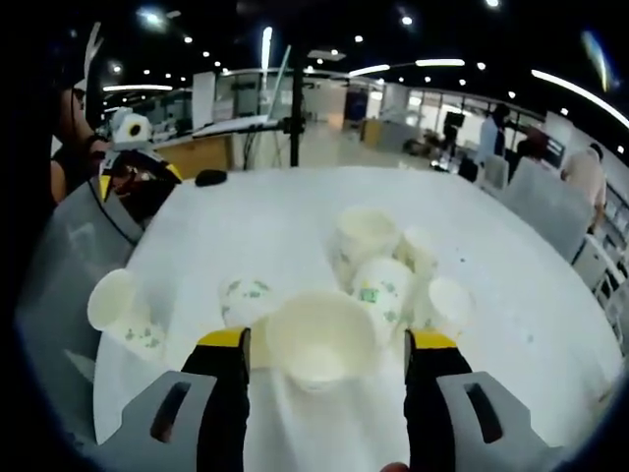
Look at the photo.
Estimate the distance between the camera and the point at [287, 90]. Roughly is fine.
14 ft.

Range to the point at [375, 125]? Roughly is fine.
I'd estimate 14 ft.

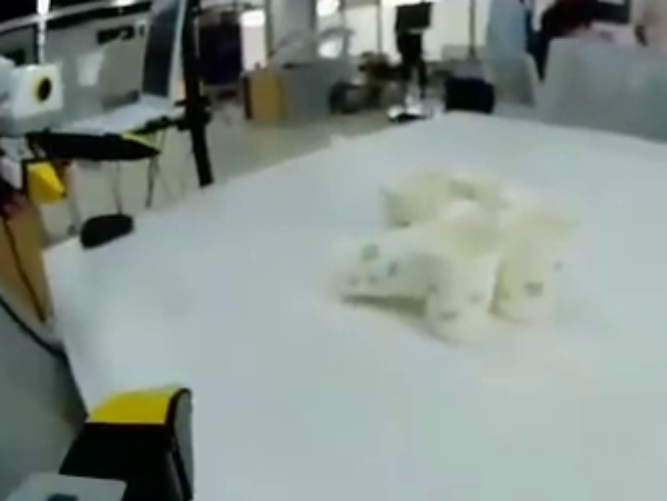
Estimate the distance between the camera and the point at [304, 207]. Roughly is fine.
2 ft.

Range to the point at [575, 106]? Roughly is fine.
I'd estimate 3 ft.

